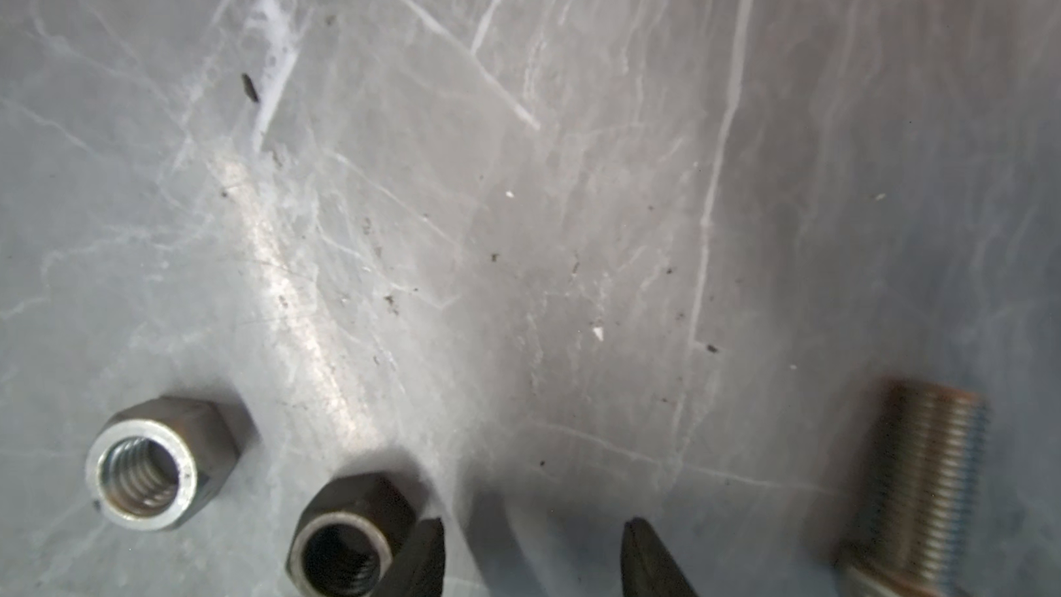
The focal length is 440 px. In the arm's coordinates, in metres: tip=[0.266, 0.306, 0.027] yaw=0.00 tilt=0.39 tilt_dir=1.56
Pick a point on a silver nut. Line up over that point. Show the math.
Silver nut: pixel (143, 494)
Spot straight below the gripper: (527, 508)
Error right in the picture ≈ -0.086 m
Error up in the picture ≈ 0.008 m
Picture right, in the arm's axes = (cos(yaw), sin(yaw)) = (cos(0.00), sin(0.00)) = (1.000, 0.000)
Picture up, in the arm's axes = (-sin(yaw), cos(yaw)) = (0.000, 1.000)
Move = error right × picture right + error up × picture up = -0.086 × (1.000, 0.000) + 0.008 × (0.000, 1.000) = (-0.086, 0.008) m
Target = tip + move = (0.266, 0.306) + (-0.086, 0.008) = (0.180, 0.314) m
Length of the move = √((-0.086)² + 0.008²) = 0.086 m
Lined up to begin with (within 0.02 m)? 0.086 ≥ 0.02, so no
